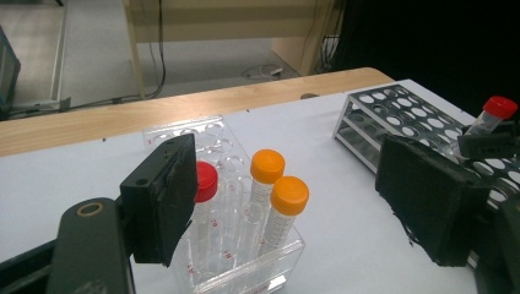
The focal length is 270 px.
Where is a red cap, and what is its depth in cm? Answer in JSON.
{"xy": [500, 107], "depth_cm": 22.9}
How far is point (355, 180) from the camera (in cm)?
33.0
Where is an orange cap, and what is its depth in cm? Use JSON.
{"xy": [290, 194], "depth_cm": 14.7}
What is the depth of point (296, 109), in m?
0.432
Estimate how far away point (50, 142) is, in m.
0.339
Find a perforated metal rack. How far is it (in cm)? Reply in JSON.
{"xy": [385, 109], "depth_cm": 32.6}
